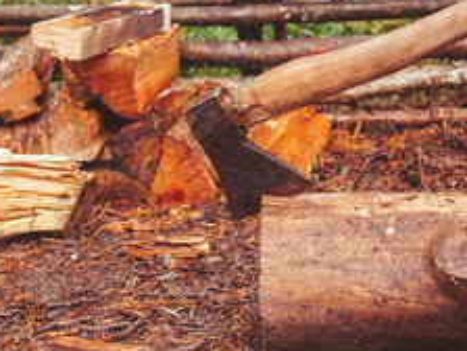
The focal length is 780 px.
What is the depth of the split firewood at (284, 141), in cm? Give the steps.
Opposite edges: (248, 130), (313, 169)
Physical size: about 28.3 cm
Size in the image = sqrt((313 - 248)^2 + (169 - 130)^2) = 76 px
Depth = focal length * physical size / size in the image = 780 * 28.3 / 76 = 290.4 cm
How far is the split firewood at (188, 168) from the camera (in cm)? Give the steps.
Opposite edges: (181, 118), (181, 206)
Physical size: about 32.1 cm
Size in the image = 206 - 118 = 88 px
Depth = focal length * physical size / size in the image = 780 * 32.1 / 88 = 284.5 cm
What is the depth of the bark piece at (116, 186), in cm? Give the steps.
Opposite edges: (95, 185), (147, 190)
Physical size: about 19.7 cm
Size in the image = sqrt((147 - 95)^2 + (190 - 185)^2) = 52 px
Depth = focal length * physical size / size in the image = 780 * 19.7 / 52 = 295.5 cm
